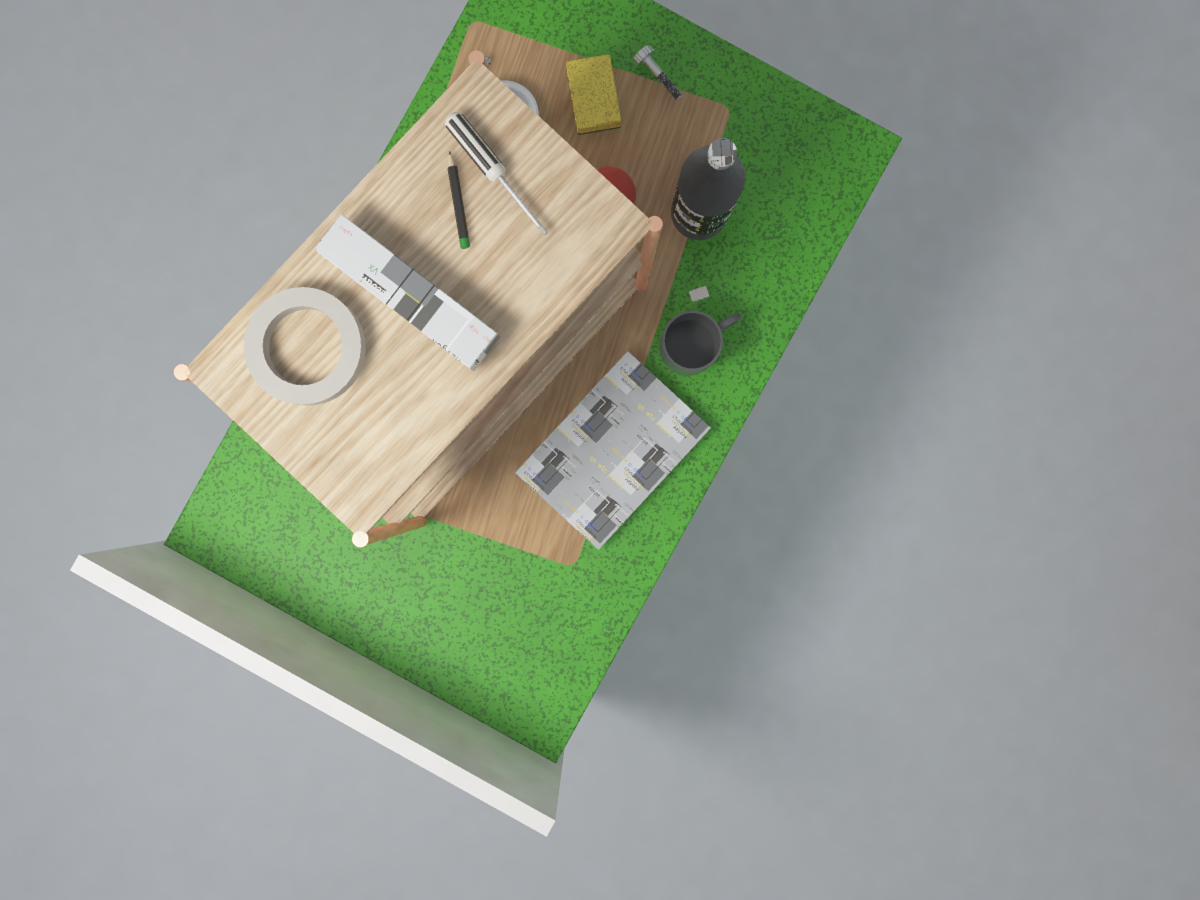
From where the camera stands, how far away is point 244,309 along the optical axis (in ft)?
3.912

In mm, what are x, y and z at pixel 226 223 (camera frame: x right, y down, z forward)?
(-697, -423, 2276)

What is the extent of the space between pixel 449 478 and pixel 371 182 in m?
0.491

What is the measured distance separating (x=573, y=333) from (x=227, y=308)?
1.114m

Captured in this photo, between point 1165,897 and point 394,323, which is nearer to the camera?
point 394,323

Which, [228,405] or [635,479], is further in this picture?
[635,479]

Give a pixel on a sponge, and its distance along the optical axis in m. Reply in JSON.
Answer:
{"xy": [593, 94], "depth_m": 1.573}

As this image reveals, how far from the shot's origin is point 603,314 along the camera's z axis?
5.204 feet

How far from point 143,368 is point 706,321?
4.007 feet

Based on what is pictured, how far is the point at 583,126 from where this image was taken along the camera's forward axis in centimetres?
157.2

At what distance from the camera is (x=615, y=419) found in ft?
5.158

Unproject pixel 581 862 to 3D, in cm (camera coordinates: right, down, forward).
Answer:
(-3.4, 76.3, 225.8)

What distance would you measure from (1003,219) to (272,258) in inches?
53.77

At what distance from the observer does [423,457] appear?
1190 millimetres

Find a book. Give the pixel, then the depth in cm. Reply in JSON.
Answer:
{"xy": [612, 450], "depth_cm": 157.2}

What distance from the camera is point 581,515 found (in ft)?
5.152

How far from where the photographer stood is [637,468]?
1.571m

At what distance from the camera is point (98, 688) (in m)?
2.263

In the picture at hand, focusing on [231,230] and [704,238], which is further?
[231,230]
